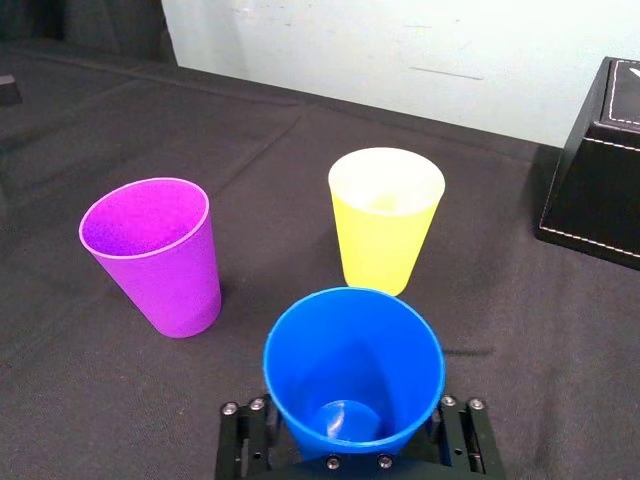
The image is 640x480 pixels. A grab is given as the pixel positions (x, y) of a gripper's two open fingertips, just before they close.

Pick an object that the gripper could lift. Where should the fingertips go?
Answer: [[82, 286], [234, 227]]

